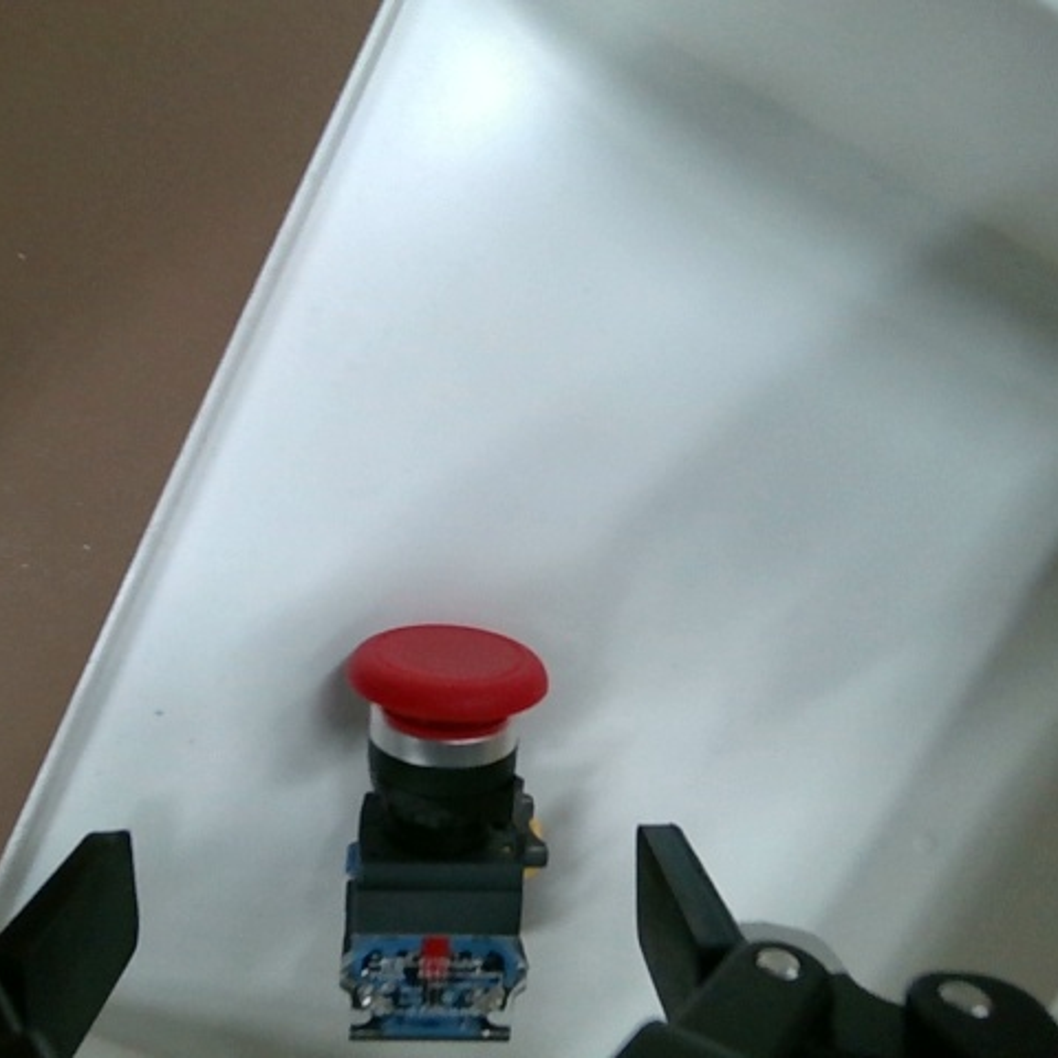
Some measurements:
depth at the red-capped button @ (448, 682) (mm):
161
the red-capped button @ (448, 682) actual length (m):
0.039
